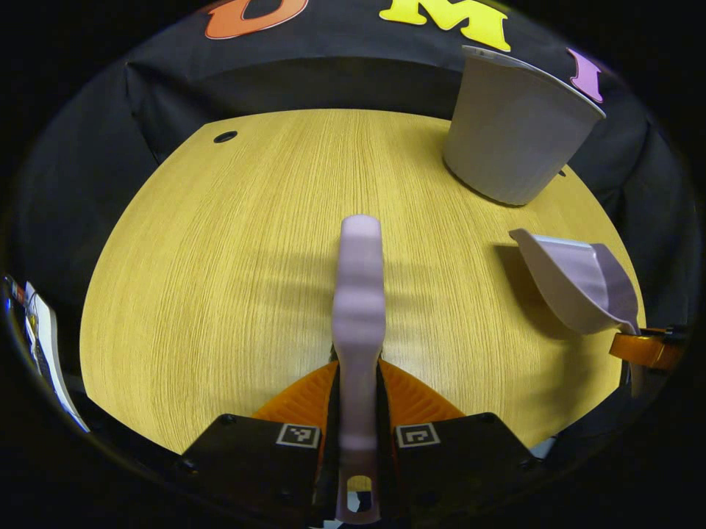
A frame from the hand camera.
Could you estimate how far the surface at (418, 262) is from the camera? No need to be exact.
about 216 mm
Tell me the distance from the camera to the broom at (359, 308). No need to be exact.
about 136 mm
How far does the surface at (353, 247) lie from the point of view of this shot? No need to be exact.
about 158 mm
